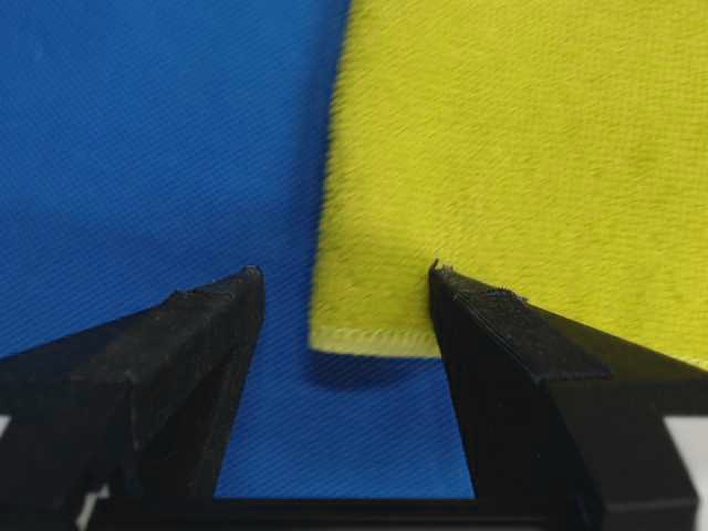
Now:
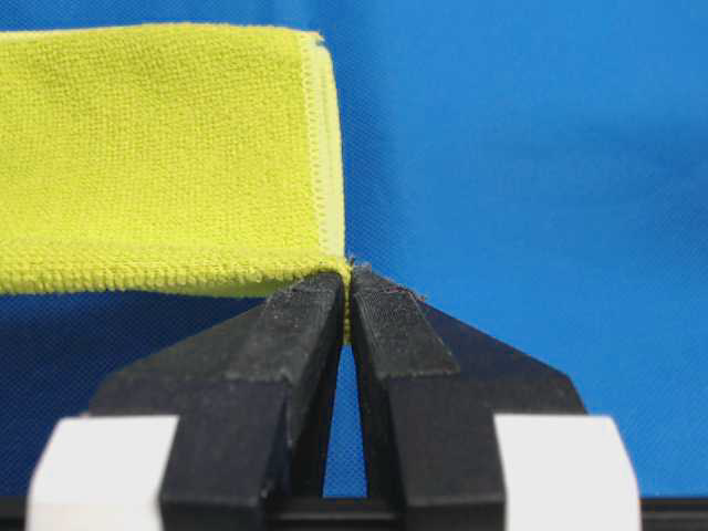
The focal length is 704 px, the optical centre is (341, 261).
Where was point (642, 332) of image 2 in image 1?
out of view
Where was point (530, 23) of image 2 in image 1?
out of view
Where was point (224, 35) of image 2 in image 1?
out of view
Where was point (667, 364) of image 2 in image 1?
out of view
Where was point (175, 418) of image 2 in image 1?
on the gripper
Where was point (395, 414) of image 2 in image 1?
on the gripper
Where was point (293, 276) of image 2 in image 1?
moved
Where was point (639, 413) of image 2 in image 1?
out of view
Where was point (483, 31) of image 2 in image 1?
out of view
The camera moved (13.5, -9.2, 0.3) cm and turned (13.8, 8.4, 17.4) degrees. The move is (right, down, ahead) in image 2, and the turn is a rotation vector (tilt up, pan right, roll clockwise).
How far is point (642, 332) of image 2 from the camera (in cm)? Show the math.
Same point in image 1: out of view, so can't triangulate
Depth by eye ≈ 17.9 cm
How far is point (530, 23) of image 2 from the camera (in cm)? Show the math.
Same point in image 1: out of view, so can't triangulate
Depth by eye ≈ 19.8 cm
